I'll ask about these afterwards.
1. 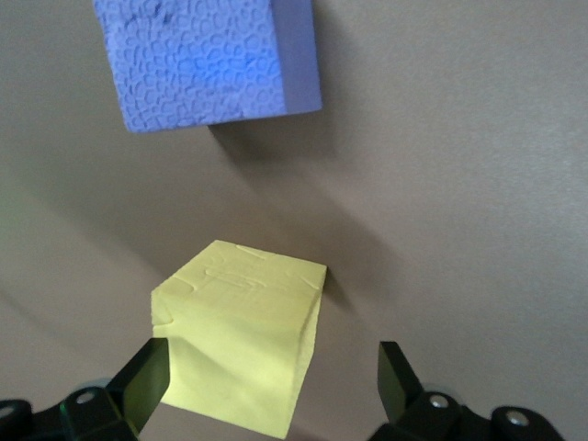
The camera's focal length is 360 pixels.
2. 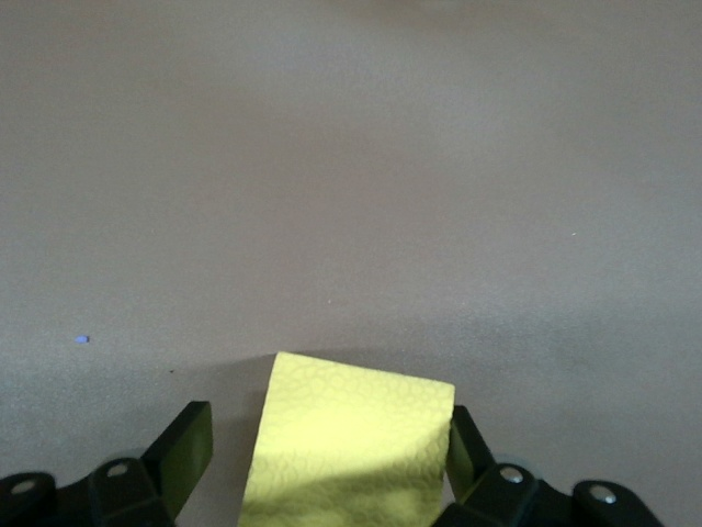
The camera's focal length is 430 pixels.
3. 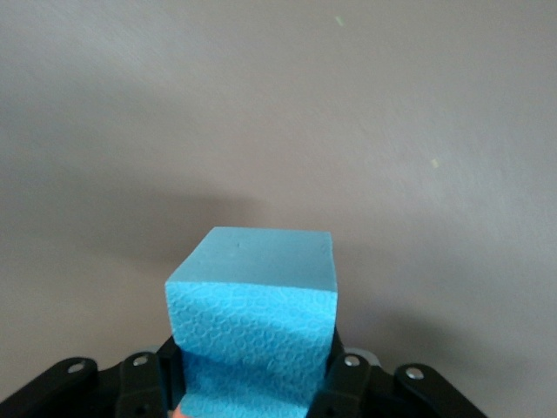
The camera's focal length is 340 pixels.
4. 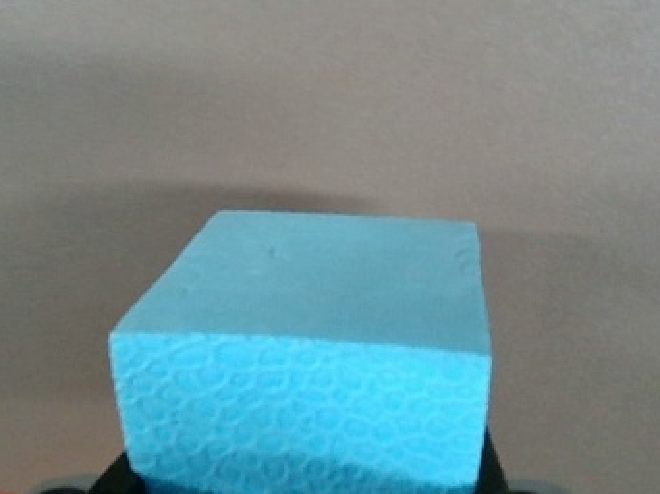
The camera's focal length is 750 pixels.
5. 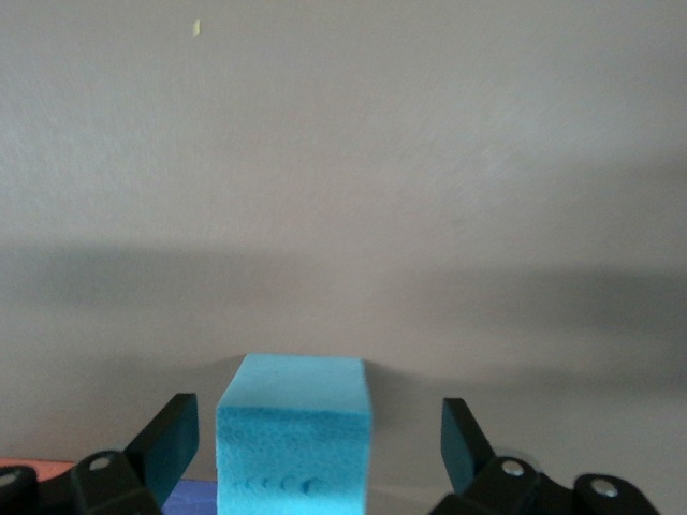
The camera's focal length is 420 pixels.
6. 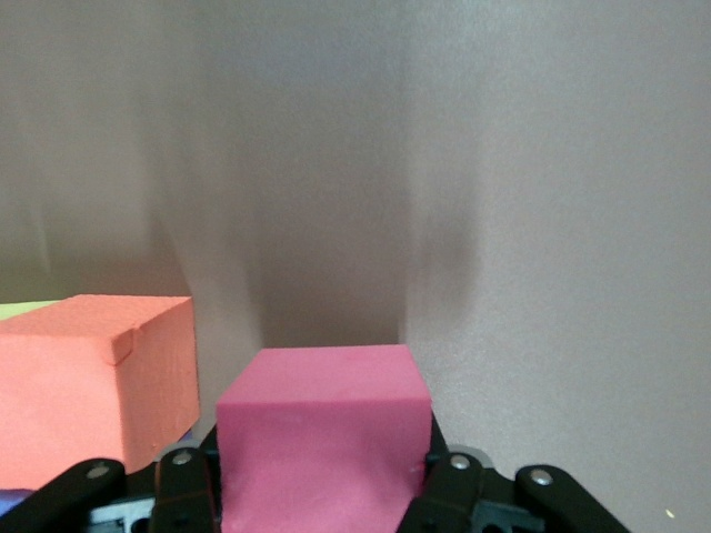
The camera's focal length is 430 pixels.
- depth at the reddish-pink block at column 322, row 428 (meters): 0.115
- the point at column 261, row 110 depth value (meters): 0.186
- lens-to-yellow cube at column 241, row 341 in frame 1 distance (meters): 0.139
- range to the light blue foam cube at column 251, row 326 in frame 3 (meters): 0.118
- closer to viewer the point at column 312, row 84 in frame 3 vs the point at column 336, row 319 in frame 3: point at column 312, row 84 in frame 3
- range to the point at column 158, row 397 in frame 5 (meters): 0.213
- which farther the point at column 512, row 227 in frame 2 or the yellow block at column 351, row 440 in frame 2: point at column 512, row 227 in frame 2
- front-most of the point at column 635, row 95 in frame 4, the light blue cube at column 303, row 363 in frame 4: light blue cube at column 303, row 363 in frame 4
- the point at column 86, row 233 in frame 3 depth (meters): 0.250
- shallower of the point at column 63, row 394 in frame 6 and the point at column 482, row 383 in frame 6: point at column 63, row 394 in frame 6
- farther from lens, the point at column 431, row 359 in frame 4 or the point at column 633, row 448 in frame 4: point at column 633, row 448 in frame 4
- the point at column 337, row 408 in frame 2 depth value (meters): 0.131
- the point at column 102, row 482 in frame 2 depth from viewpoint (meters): 0.101
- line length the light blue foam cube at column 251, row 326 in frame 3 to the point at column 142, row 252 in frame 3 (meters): 0.167
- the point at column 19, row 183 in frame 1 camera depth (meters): 0.217
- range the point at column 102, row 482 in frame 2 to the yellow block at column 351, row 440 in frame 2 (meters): 0.066
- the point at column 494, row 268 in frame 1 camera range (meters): 0.167
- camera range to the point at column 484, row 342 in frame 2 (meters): 0.206
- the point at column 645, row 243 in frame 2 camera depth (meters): 0.229
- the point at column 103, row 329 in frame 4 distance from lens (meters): 0.239
